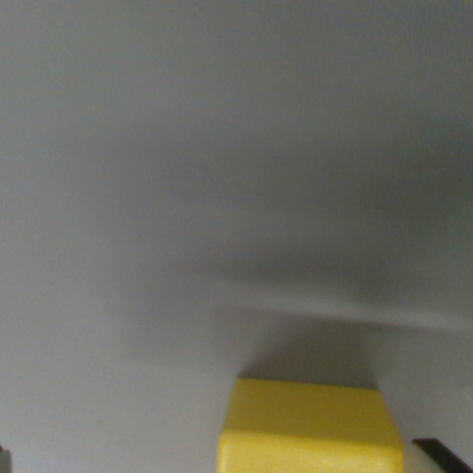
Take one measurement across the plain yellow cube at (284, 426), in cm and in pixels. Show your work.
True size ≈ 4.3 cm
Edges: (224, 426), (394, 426)
Apparent size = 394 − 224 = 170 px
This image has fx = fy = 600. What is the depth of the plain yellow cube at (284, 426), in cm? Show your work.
Depth = focal length × true size ÷ apparent size = 600 × 4.3 ÷ 170 = 15.2 cm
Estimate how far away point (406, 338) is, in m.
0.182
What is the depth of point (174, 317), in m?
0.189
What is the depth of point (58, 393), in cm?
19.5
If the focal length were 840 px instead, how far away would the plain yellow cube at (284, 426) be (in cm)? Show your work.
Depth = focal length × true size ÷ apparent size = 840 × 4.3 ÷ 170 = 21.2 cm
